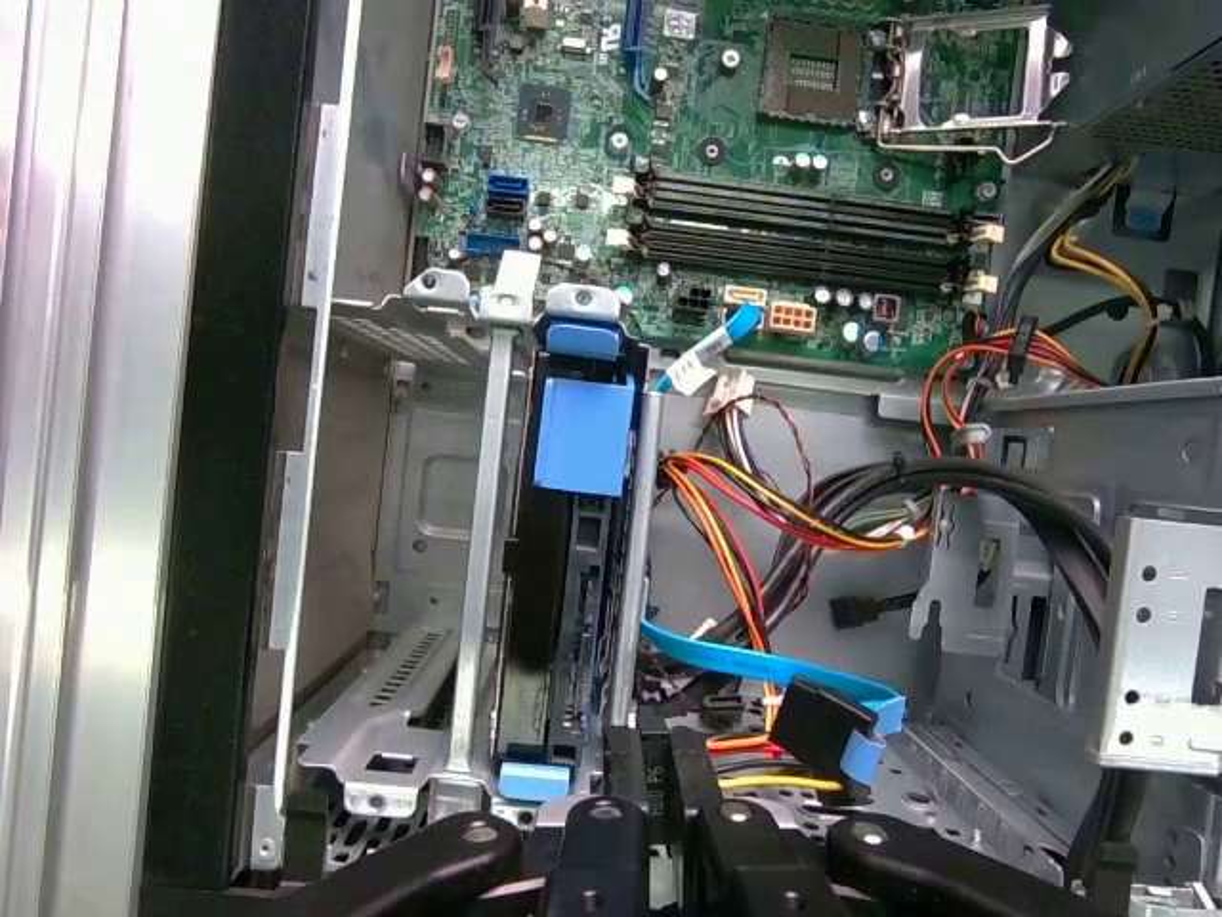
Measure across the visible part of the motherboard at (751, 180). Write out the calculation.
Physical span ≈ 24.3 cm
Edge pixels: (416, 174), (1001, 186)
Span in the image = √((1001 - 416)² + (186 - 174)²) = 585 px
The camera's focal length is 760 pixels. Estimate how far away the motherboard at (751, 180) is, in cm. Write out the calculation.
Depth = focal length × physical span / span in the image = 760 × 24.3 / 585 = 31.6 cm
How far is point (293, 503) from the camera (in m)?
0.166
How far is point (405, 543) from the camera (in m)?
0.330
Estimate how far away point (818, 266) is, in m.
0.313
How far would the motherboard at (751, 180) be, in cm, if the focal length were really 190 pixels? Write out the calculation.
Depth = focal length × physical span / span in the image = 190 × 24.3 / 585 = 7.9 cm
